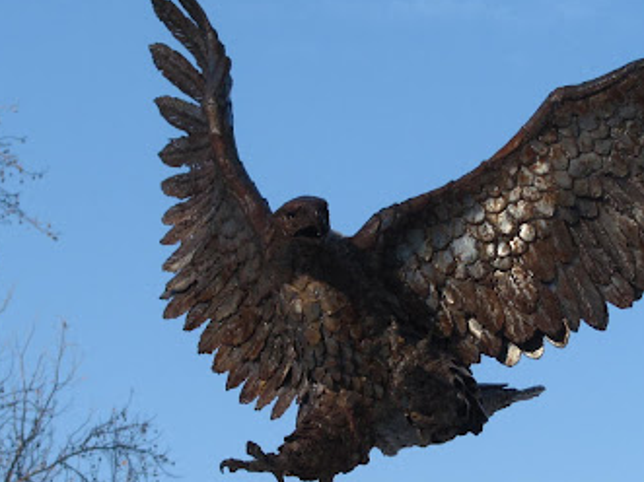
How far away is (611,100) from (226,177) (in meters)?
1.59

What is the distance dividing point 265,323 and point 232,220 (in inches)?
17.9

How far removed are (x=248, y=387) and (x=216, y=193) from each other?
81 centimetres

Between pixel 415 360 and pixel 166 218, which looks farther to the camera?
pixel 166 218

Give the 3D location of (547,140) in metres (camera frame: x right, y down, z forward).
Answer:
(0.83, -0.37, 5.52)

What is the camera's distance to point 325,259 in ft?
18.2

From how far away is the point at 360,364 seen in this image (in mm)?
5496

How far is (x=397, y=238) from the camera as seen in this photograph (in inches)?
225

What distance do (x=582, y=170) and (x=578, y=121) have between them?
0.18 m

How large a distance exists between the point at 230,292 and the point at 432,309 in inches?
35.6

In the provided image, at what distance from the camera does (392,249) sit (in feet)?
18.8

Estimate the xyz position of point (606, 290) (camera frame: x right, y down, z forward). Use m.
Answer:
(1.04, 0.18, 5.48)

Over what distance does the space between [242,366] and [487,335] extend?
3.49 ft

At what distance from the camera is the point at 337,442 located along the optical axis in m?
5.47

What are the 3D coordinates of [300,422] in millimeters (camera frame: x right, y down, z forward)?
(-79, 672, 5562)

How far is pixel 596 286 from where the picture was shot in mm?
5504

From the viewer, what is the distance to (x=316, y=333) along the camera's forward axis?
5.51m

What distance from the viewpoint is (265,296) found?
5.95 metres

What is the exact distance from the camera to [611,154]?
216 inches
